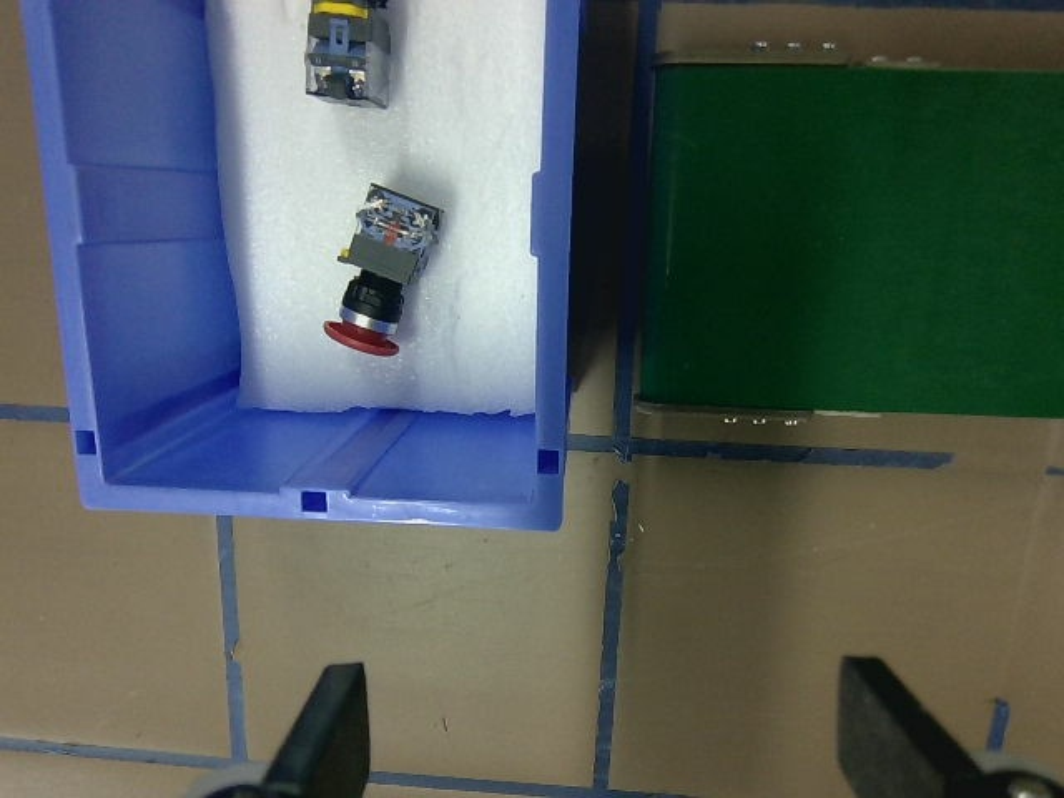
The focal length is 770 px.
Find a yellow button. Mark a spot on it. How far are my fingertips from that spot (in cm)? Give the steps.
Where the fingertips would meet: pixel (596, 678), depth ≈ 16.0 cm
Yellow button: pixel (341, 50), depth ≈ 34.0 cm
Ahead = object depth − fingertip depth = 34.0 − 16.0 = 18.0 cm
Right of the fingertips ≈ -9.8 cm
Down from the fingertips ≈ -21.2 cm
Straight-line distance = √(ahead² + right² + down²) = √(18.0² + (-9.8)² + (-21.2)²) = 29.5 cm
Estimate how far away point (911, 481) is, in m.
0.433
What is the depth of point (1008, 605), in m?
0.450
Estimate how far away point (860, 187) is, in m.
0.330
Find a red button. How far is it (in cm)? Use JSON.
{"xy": [379, 275], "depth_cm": 36.6}
